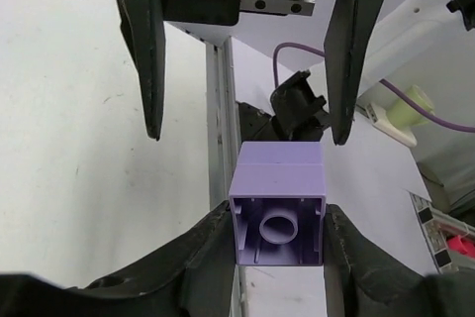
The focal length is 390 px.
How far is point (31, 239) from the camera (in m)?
0.330
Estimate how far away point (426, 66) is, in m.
1.033
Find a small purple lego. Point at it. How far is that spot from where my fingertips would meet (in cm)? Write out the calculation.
Where the fingertips would meet: pixel (279, 211), depth ~ 14.9 cm
Small purple lego: pixel (277, 187), depth ~ 12.9 cm
Ahead = object depth - fingertip depth = 12.9 - 14.9 = -2.0 cm
Right of the fingertips ~ 0.0 cm
Down from the fingertips ~ -1.0 cm
Straight-line distance = sqrt(ahead**2 + right**2 + down**2) = sqrt((-2.0)**2 + 0.0**2 + (-1.0)**2) = 2.2 cm
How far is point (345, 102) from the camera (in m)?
0.175
